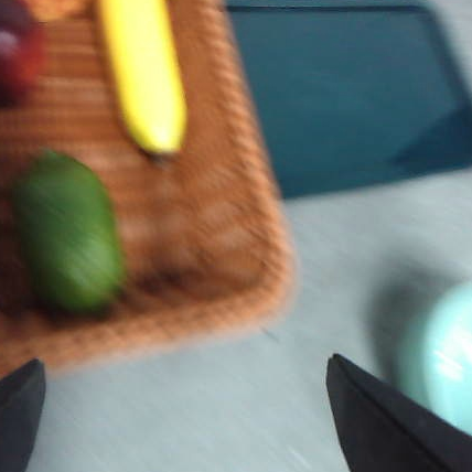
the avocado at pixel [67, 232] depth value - 0.24 meters
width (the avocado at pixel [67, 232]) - 0.05 meters
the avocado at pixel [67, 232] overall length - 0.09 meters
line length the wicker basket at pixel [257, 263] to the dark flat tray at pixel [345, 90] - 0.20 meters
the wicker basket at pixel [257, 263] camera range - 0.28 meters
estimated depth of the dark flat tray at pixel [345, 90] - 0.40 meters
